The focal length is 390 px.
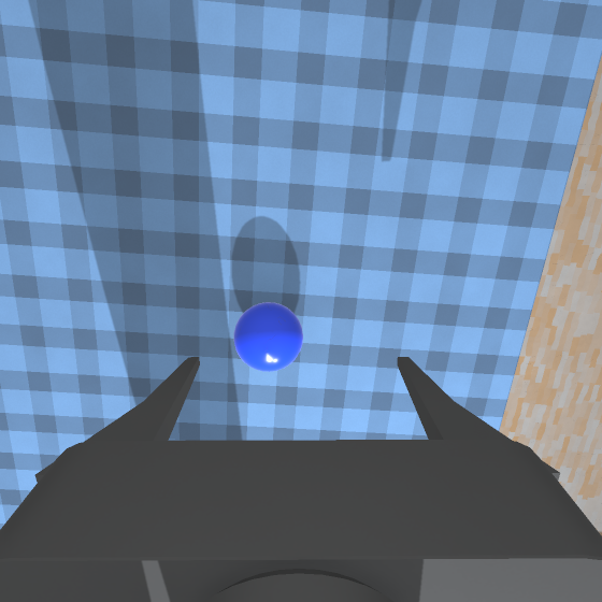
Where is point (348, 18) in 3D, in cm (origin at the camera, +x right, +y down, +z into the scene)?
(2.4, -14.1, 19.6)

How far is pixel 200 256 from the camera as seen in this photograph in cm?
23.2

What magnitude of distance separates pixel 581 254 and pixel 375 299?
125.6 cm

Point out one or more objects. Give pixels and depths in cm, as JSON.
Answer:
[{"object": "ball", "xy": [268, 337], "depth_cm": 20.7}]

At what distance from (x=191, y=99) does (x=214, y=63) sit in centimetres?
2.1

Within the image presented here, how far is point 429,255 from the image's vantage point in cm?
23.4

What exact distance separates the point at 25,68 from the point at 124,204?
0.260ft

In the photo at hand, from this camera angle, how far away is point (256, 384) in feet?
0.850

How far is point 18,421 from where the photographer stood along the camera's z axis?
26.5 cm

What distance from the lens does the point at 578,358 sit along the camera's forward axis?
1.305 meters

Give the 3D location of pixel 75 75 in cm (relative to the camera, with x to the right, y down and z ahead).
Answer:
(-11.6, -11.6, 20.2)

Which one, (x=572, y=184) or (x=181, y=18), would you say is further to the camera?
(x=572, y=184)

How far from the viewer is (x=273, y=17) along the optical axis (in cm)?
19.6

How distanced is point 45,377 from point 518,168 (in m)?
0.315

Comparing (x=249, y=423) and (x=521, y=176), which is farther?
(x=249, y=423)

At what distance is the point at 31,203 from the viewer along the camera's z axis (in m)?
0.221

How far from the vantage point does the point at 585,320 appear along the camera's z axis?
126.4 cm

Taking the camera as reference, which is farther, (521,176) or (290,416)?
(290,416)
